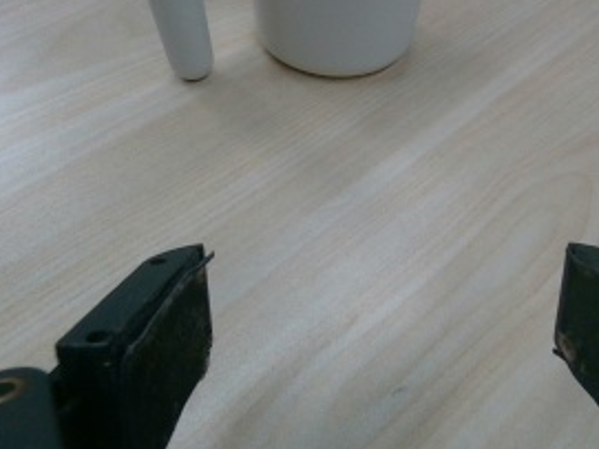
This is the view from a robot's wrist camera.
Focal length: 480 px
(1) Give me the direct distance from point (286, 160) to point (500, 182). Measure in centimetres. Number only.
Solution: 7.8
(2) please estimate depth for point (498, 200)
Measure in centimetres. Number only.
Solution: 16.4
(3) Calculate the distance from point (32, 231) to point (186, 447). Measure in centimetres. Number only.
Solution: 8.6
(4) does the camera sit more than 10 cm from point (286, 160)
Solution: yep
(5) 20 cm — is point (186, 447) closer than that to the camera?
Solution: yep
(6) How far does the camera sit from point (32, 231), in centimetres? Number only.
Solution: 15.9
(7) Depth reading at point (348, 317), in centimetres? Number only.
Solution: 13.9
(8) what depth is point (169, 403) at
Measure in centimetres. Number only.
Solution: 7.9
